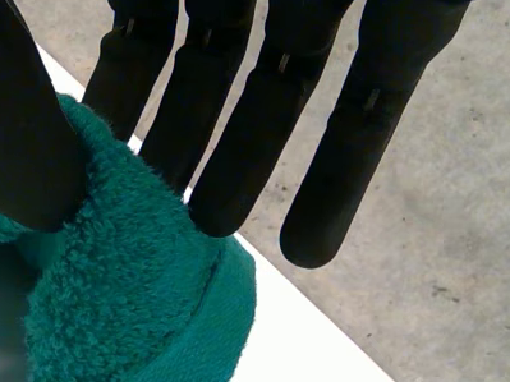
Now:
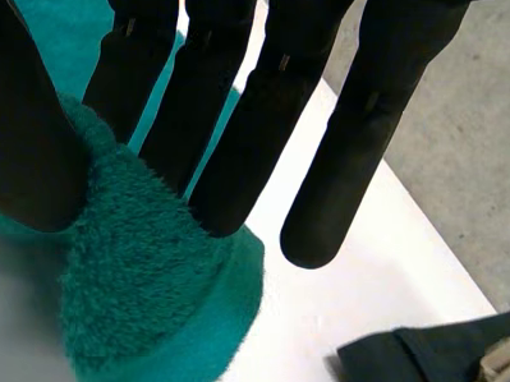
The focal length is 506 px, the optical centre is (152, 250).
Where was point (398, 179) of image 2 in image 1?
[294, 287]
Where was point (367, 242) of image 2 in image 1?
[286, 365]
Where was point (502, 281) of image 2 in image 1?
[419, 374]
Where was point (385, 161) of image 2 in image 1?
[277, 271]
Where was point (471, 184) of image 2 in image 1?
[364, 282]
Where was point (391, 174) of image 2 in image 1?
[287, 283]
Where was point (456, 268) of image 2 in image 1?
[374, 370]
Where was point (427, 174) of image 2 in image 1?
[320, 278]
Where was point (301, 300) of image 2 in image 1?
out of view
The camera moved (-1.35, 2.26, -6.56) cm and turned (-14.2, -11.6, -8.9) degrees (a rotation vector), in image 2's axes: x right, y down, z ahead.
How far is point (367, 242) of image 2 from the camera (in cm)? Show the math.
Same point in image 1: (286, 365)
Lens distortion: small
Corrected for the turn = (286, 365) rotated by (14.2, 11.6, 8.9) degrees = (386, 270)
Shift in y = 270 - 242 = 28 px
Pixels from centre = 270 - 250 = 20 px
Depth = (focal length * move down - pixels from centre * move ahead) / shift = (506 * 2.26 - 20 * (-6.56)) / 28 = (1143.56 - (-131.2)) / 28 = 1274.76 / 28 = 45.5 cm
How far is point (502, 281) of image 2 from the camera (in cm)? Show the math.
Same point in image 1: (419, 374)
Lens distortion: too large to triangulate
Depth ≈ 57.6 cm
